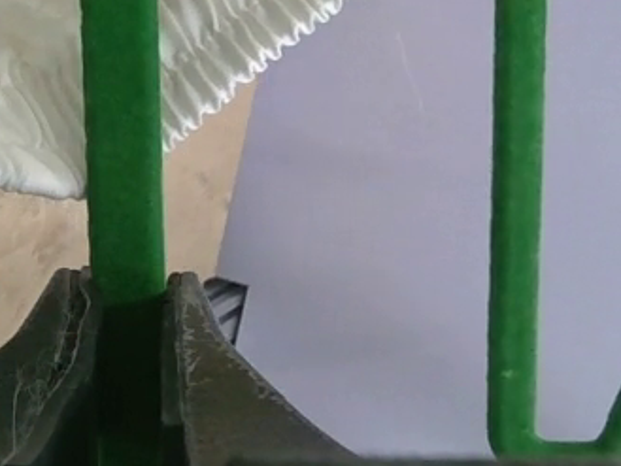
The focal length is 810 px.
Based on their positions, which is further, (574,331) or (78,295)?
(574,331)

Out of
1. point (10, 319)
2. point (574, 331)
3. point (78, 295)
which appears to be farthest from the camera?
point (574, 331)

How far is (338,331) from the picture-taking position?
25.61 inches

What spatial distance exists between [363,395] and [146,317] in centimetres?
55.3

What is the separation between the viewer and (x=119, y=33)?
0.105 meters

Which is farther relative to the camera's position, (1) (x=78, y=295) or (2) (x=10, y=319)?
(2) (x=10, y=319)

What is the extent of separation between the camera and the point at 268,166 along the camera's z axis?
2.095 feet

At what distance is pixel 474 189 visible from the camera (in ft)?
1.997

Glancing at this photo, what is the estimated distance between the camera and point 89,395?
8.7 centimetres

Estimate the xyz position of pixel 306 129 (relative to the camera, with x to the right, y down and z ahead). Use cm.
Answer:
(-0.5, -8.0, 62.8)

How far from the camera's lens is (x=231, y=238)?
2.160 ft

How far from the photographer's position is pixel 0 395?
0.279ft

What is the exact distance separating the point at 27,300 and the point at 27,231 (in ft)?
0.125

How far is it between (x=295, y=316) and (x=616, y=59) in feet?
0.970

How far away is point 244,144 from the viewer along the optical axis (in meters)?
0.639

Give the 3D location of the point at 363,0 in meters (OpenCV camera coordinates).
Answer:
(0.037, -0.172, 0.600)

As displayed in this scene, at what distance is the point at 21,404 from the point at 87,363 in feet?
0.050

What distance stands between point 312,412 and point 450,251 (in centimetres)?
16.9

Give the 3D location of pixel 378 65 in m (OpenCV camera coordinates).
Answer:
(0.048, -0.125, 0.608)

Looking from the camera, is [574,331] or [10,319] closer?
[10,319]

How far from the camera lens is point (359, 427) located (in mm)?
657

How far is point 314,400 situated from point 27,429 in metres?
0.600

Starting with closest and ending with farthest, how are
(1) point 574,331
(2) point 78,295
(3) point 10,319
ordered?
(2) point 78,295 → (3) point 10,319 → (1) point 574,331
